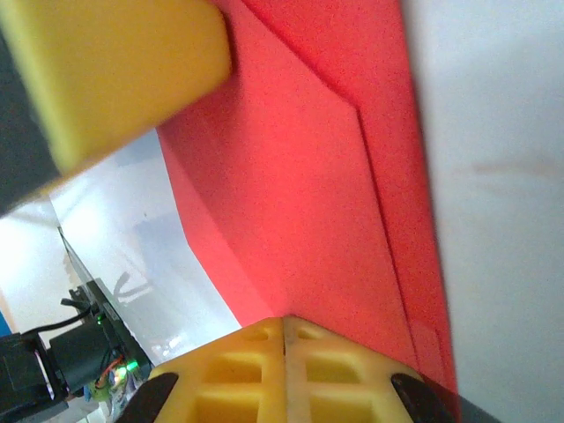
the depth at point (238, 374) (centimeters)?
Close to 7.3 centimeters.
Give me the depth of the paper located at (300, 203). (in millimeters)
Looks like 73 millimeters.
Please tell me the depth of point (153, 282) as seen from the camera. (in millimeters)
About 204 millimeters.
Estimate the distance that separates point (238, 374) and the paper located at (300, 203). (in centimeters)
My estimate is 3.8 centimeters.
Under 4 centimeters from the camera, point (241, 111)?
No
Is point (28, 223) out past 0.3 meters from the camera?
Yes
